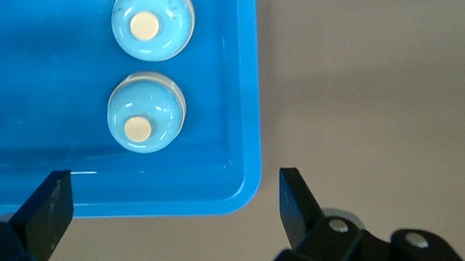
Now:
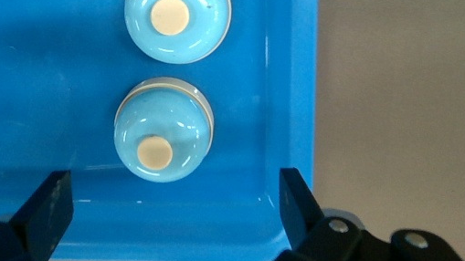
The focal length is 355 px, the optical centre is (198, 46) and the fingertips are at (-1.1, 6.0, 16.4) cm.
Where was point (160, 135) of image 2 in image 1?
[142, 116]
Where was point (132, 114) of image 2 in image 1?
[120, 101]
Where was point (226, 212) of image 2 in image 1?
[198, 176]
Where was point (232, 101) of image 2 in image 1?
[199, 87]
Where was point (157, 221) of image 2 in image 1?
[144, 184]
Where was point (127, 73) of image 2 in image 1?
[116, 69]
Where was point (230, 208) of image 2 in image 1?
[202, 173]
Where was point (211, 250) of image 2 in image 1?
[186, 204]
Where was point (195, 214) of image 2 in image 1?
[173, 178]
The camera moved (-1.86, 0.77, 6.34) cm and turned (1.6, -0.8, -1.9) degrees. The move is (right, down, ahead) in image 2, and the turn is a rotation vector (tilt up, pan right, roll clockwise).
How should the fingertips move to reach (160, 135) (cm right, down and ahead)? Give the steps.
In image 1: (142, 116)
Lens distortion: small
Without the rotation = (142, 116) rotated by (-1.6, 0.8, 1.9) degrees = (144, 124)
Disparity in x = 144 − 160 = -16 px
Pixels from centre = 144 − 198 = -54 px
Depth = (focal length × move right − pixels from centre × move ahead) ÷ disparity = (355 × (-1.86) − (-54) × 6.34) ÷ (-16) = (-660.3 − (-342.36)) ÷ (-16) = -317.94 ÷ (-16) = 19.9 cm
Right of the camera = (x − centre x) × depth ÷ focal length = (160 − 198) × 19.9 ÷ 355 = -2.1 cm
Down from the camera = (y − centre y) × depth ÷ focal length = (135 − 46) × 19.9 ÷ 355 = 5.0 cm
From the fingertips = (right, down, depth) − fingertips = (-2.1, 5.0, 19.9) − (-1.1, 6.0, 16.4) = (-1.0, -1.0, 3.5) cm
Between the fingers? no
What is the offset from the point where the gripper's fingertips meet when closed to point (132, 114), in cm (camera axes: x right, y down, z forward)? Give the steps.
In image 1: (120, 101)
Lens distortion: small
Without the rotation = (120, 101) rotated by (-1.6, 0.8, 1.9) degrees = (123, 108)
Disparity in x = 123 − 132 = -9 px, too small to triangulate
Depth ≈ 20.8 cm
Right of the camera = (x − centre x) × depth ÷ focal length = (132 − 198) × 20.8 ÷ 355 = -3.9 cm
Down from the camera = (y − centre y) × depth ÷ focal length = (114 − 46) × 20.8 ÷ 355 = 4.0 cm
From the fingertips = (right, down, depth) − fingertips = (-3.9, 4.0, 20.8) − (-1.1, 6.0, 16.4) = (-2.8, -2.0, 4.4) cm
Between the fingers? no
